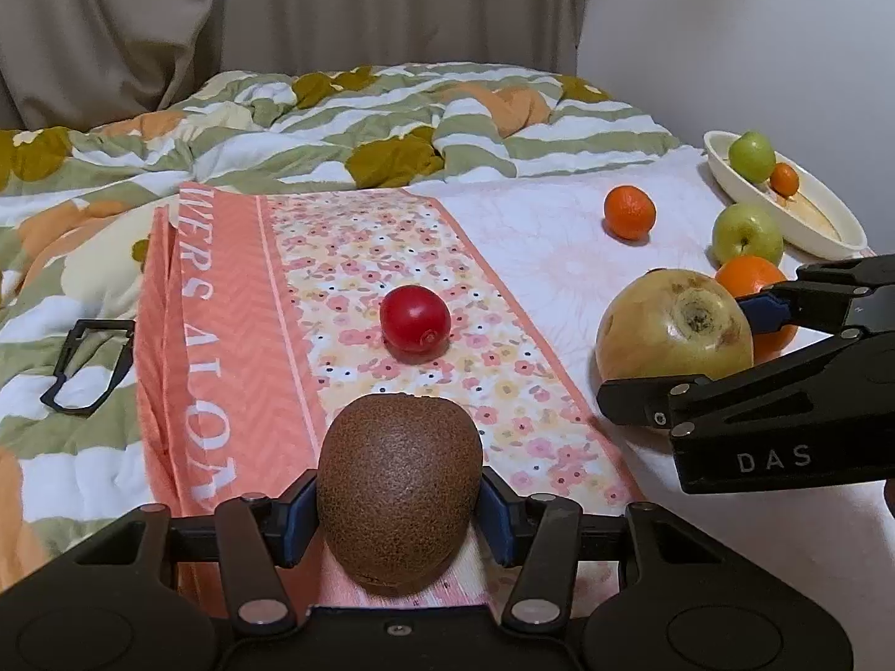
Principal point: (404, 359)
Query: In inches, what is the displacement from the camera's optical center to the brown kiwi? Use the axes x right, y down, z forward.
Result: [0.0, 0.9, 5.0]
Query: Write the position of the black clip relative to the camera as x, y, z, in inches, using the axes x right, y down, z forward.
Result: [-16.1, -1.9, 18.9]
